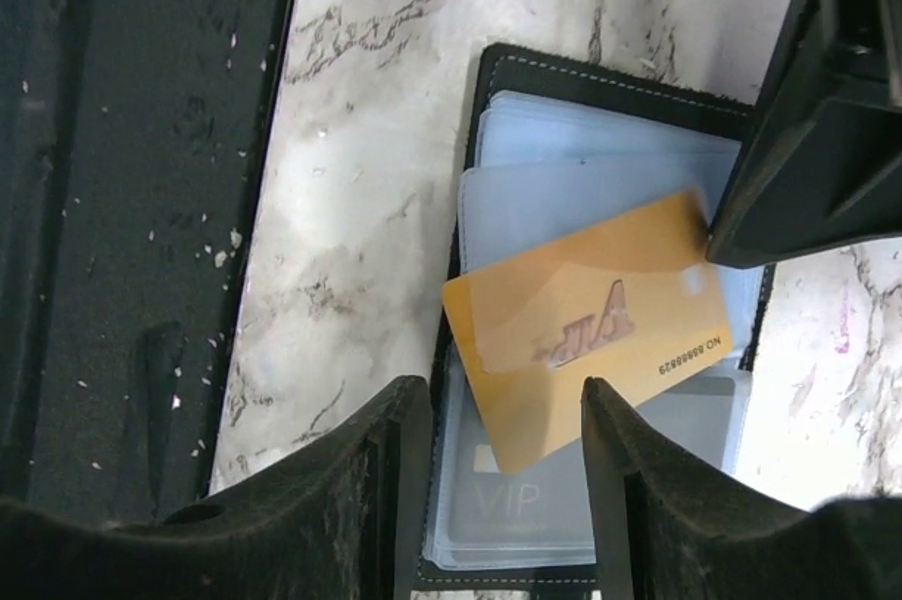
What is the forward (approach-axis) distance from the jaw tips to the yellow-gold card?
approx. 3.3cm
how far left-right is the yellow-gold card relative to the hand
right by 2.6cm
